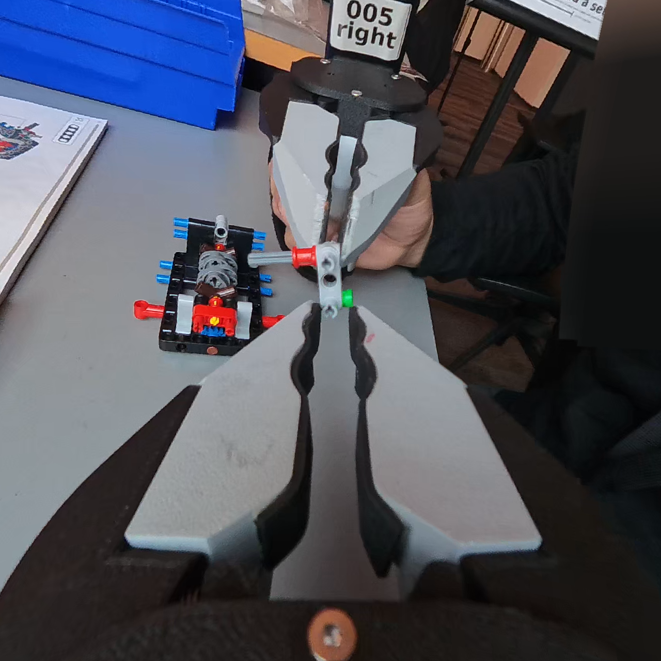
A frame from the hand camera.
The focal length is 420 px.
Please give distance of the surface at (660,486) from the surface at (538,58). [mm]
Close to 5592 millimetres.
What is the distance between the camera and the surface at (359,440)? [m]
That's 0.081 metres.
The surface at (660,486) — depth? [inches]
That's 8.4 inches.
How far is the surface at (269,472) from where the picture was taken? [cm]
The surface at (269,472) sits about 7.4 centimetres away.
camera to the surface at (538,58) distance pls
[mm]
Depth: 4502 millimetres.
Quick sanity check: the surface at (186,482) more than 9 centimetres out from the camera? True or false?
False.
